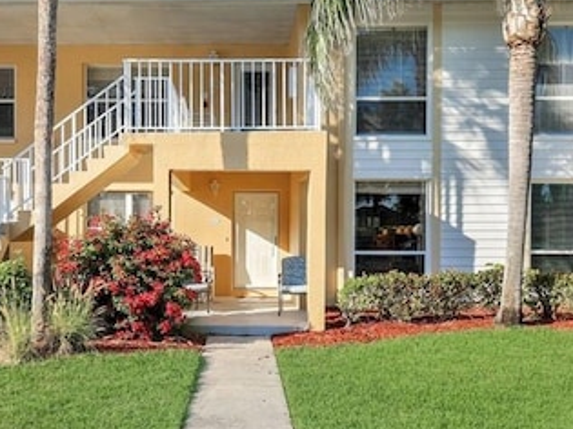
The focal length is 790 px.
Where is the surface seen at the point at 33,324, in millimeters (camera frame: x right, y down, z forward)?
(-2998, 1304, 9085)

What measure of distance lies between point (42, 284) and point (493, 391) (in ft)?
17.2

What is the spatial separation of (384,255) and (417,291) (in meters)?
1.93

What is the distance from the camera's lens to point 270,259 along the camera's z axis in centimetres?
1597

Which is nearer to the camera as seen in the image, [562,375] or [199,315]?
[562,375]

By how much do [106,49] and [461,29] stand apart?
686cm

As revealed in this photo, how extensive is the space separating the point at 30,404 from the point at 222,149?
570 cm

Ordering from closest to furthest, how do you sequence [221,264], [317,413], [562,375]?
[317,413], [562,375], [221,264]

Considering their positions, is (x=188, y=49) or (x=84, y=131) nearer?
(x=84, y=131)

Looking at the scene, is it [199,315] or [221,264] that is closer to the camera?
[199,315]

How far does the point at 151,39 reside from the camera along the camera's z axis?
15.5 meters

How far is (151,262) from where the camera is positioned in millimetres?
10480

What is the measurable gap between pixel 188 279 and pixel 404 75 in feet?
18.8

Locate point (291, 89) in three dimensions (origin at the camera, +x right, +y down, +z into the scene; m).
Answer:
(0.08, -2.06, 13.21)

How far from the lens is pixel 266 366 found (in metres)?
9.23

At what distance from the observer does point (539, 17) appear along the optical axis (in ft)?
35.7

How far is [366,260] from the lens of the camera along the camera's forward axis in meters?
13.7

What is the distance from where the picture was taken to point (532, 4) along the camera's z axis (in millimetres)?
10901

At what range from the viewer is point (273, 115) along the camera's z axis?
11.9 meters

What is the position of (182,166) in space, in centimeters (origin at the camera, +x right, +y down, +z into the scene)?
(-156, -72, 1173)

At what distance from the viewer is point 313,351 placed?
390 inches

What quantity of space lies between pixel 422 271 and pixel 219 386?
6.50 meters

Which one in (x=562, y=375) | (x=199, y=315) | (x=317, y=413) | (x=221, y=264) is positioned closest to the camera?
(x=317, y=413)
